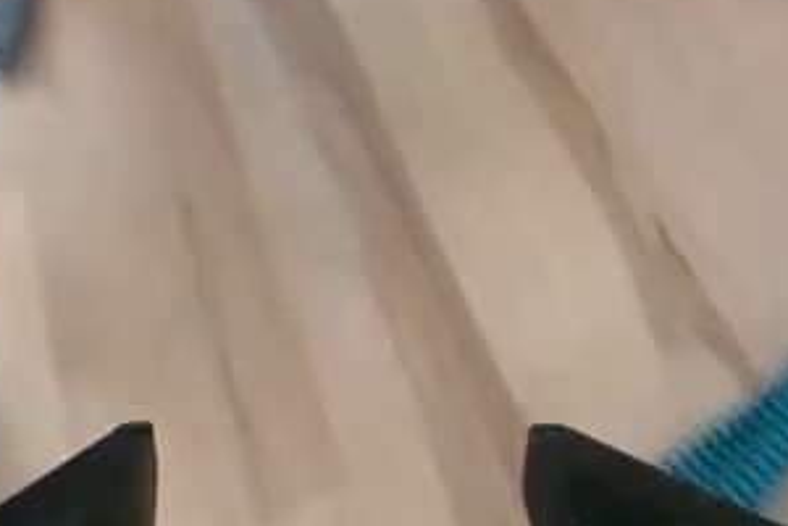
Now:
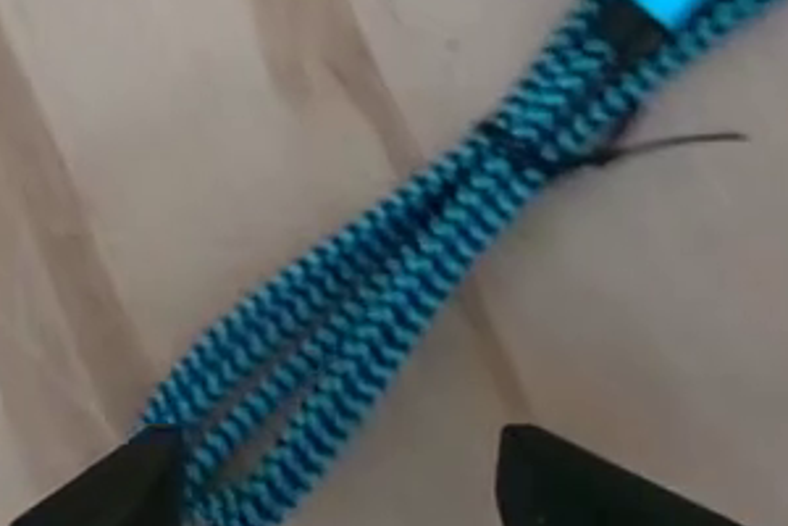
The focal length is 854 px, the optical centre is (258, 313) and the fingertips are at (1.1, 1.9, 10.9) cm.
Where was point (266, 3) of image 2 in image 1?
[645, 293]
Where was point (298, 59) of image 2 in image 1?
[670, 327]
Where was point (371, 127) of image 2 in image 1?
[725, 366]
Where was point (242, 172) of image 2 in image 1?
[635, 398]
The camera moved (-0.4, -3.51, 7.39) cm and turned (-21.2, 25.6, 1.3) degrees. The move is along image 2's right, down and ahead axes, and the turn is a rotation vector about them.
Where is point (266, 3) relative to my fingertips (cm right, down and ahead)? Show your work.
In image 1: (645, 293)
Lens distortion: small
Corrected for the turn = (645, 293) rotated by (21.2, -25.6, -1.3) degrees = (245, -33)
Parallax in y = -33 - 3 = -36 px
Pixels from centre = -33 - 313 = -346 px
Depth = (focal length × move down - pixels from centre × move ahead) / parallax = (854 × (-3.51) - (-346) × 7.39) / (-36) = (-2997.54 - (-2556.94)) / (-36) = -440.6 / (-36) = 12.2 cm
Right of the camera = (x - centre x) × depth / focal length = (266 - 258) × 12.2 / 854 = 0.1 cm
Down from the camera = (y - centre y) × depth / focal length = (3 - 313) × 12.2 / 854 = -4.4 cm
From the fingertips = (right, down, depth) - fingertips = (0.1, -4.4, 12.2) - (1.1, 1.9, 10.9) = (-1.0, -6.3, 1.3) cm
Between the fingers? no
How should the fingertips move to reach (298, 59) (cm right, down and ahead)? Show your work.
In image 1: (670, 327)
Lens distortion: small
Corrected for the turn = (670, 327) rotated by (21.2, -25.6, -1.3) degrees = (265, 3)
Parallax in y = 3 - 59 = -56 px
Pixels from centre = 3 - 313 = -310 px
Depth = (focal length × move down - pixels from centre × move ahead) / parallax = (854 × (-3.51) - (-310) × 7.39) / (-56) = (-2997.54 - (-2290.9)) / (-56) = -706.64 / (-56) = 12.6 cm
Right of the camera = (x - centre x) × depth / focal length = (298 - 258) × 12.6 / 854 = 0.6 cm
Down from the camera = (y - centre y) × depth / focal length = (59 - 313) × 12.6 / 854 = -3.7 cm
From the fingertips = (right, down, depth) - fingertips = (0.6, -3.7, 12.6) - (1.1, 1.9, 10.9) = (-0.5, -5.6, 1.7) cm
Between the fingers? no
